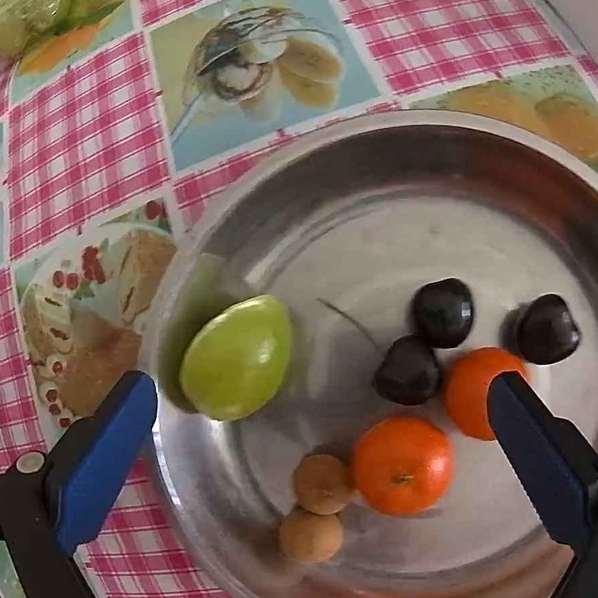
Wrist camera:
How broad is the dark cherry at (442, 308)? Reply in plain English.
That'd be about 0.025 meters.

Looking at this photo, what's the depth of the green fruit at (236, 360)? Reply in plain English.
Its depth is about 0.147 meters.

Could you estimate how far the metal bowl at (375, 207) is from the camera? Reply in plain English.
Maybe 0.185 meters.

